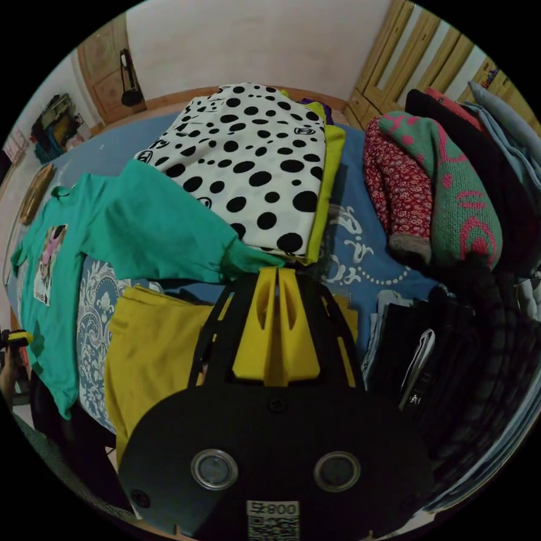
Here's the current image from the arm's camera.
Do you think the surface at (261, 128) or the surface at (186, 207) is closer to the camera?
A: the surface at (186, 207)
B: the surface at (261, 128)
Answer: A
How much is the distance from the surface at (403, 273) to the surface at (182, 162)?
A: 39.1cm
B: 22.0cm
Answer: A
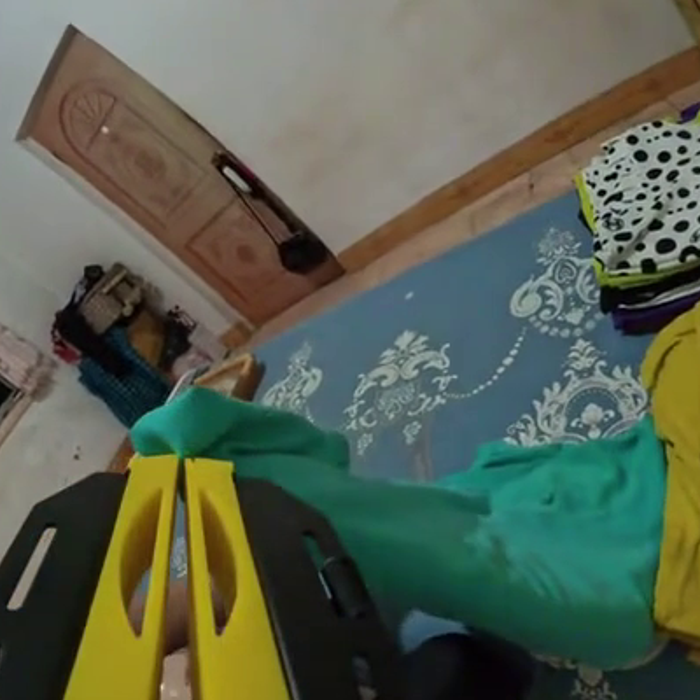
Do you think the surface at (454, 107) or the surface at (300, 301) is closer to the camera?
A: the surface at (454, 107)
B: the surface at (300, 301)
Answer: A
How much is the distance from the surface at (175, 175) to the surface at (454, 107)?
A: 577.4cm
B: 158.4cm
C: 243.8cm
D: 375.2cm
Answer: B
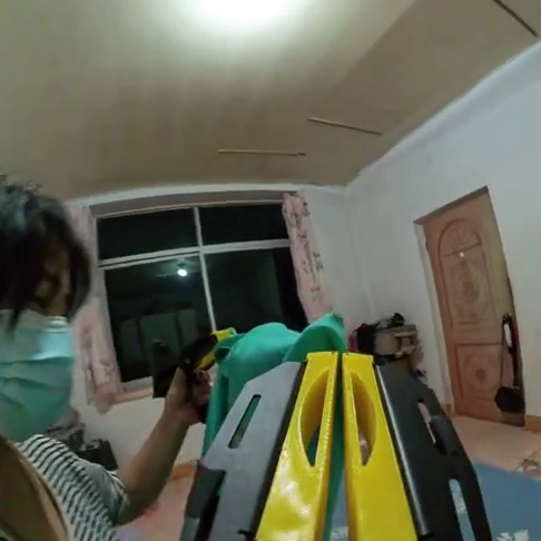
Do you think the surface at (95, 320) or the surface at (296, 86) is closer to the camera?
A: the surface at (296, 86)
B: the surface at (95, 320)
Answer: A
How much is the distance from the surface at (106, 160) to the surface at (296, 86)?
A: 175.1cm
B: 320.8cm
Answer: A
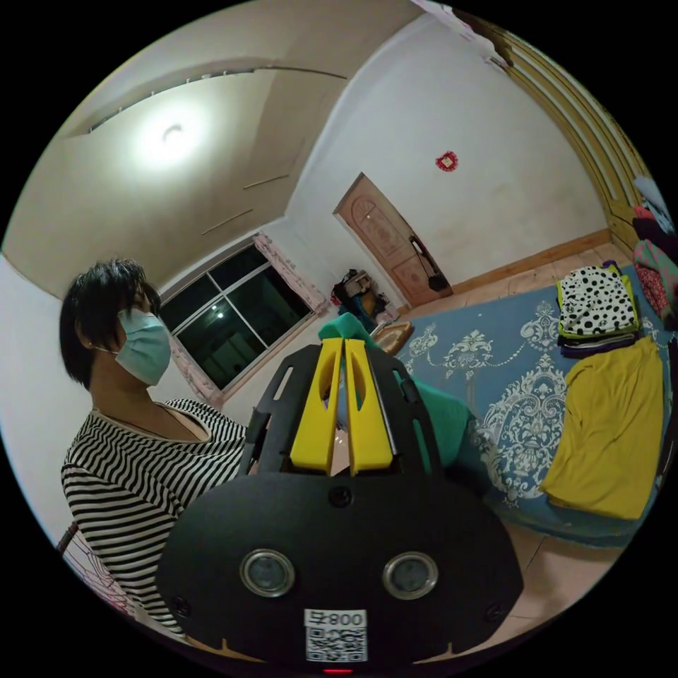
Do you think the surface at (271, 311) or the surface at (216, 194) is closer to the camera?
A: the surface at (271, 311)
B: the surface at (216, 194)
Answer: B
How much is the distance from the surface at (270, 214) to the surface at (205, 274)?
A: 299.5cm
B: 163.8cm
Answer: B
